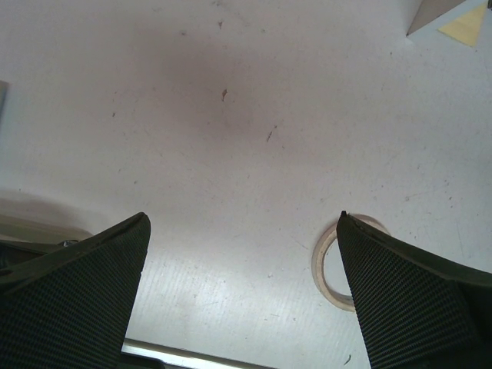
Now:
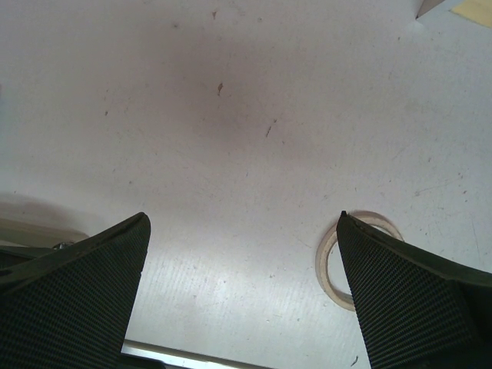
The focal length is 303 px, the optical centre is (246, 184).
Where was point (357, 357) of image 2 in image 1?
[350, 355]
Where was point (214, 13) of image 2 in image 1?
[220, 23]
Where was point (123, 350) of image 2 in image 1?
[123, 350]
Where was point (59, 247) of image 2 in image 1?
[63, 244]
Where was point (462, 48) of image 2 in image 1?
[447, 65]
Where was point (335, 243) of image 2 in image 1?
[331, 244]
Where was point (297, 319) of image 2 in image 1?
[294, 318]
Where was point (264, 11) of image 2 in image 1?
[267, 23]
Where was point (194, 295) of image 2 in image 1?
[195, 294]
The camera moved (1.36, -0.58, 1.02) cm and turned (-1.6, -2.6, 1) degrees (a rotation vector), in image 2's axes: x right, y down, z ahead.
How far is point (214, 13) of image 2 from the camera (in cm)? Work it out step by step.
Match in image 1: (220, 23)
Lens distortion: small
Without the rotation = (220, 23) rotated by (1.6, 2.6, -1) degrees = (231, 13)
Parallax in x = 231 − 214 = 17 px
Pixels from centre = 231 − 246 = -15 px
Depth = (focal length × move right − pixels from centre × move ahead) / parallax = (303 × 1.36 − (-15) × 1.02) / 17 = (412.08 − (-15.3)) / 17 = 427.38 / 17 = 25.1 cm
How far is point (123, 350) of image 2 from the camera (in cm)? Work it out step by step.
Match in image 1: (123, 350)
Lens distortion: small
Without the rotation = (123, 350) rotated by (1.6, 2.6, -1) degrees = (143, 338)
Parallax in x = 143 − 123 = 20 px
Pixels from centre = 143 − 246 = -103 px
Depth = (focal length × move right − pixels from centre × move ahead) / parallax = (303 × 1.36 − (-103) × 1.02) / 20 = (412.08 − (-105.06)) / 20 = 517.14 / 20 = 25.9 cm
